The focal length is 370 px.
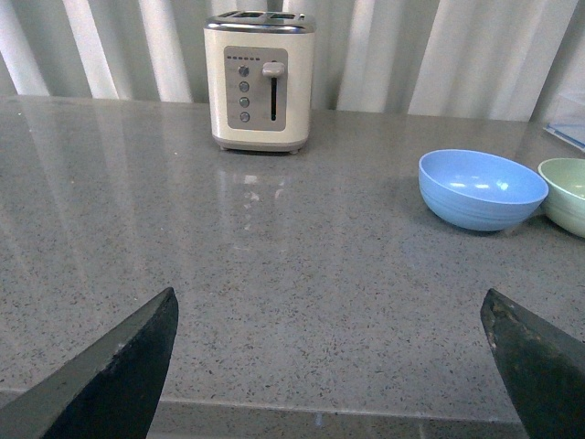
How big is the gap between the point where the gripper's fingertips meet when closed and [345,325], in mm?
196

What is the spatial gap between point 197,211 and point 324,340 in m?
0.223

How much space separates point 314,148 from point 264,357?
1.353 ft

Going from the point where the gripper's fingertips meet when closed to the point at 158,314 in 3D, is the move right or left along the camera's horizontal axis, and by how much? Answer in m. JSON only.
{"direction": "left", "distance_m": 0.040}

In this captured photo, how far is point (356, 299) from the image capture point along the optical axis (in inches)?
12.20

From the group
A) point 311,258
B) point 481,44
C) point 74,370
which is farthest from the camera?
point 481,44

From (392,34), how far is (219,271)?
620 millimetres

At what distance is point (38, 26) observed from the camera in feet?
2.427

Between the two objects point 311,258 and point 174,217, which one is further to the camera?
point 174,217

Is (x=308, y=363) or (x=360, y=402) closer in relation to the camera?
(x=360, y=402)

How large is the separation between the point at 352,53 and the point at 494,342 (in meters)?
0.739

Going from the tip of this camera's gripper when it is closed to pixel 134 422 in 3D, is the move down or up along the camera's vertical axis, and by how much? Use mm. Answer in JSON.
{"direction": "down", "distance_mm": 22}

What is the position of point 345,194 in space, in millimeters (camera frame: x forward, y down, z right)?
(468, -39, 69)

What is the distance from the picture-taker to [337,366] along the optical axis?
0.254m

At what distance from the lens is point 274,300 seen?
0.305 m

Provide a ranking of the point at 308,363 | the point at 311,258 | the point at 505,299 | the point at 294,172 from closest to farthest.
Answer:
the point at 505,299 → the point at 308,363 → the point at 311,258 → the point at 294,172

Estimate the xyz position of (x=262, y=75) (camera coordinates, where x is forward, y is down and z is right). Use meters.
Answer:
(0.484, -0.199, -0.039)

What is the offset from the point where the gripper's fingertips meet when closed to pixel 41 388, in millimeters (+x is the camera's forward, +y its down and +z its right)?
(-38, 7, -53)

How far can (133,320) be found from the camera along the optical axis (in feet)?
0.271

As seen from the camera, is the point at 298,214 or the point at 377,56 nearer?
the point at 298,214

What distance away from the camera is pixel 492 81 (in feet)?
2.518

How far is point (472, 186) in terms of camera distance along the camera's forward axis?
458 mm

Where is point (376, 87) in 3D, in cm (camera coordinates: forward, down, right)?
(77.3, -29.2, 17.8)

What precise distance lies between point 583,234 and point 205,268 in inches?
15.69

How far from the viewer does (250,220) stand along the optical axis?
1.336 ft

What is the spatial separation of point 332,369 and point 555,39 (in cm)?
80.2

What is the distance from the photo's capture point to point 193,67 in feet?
2.520
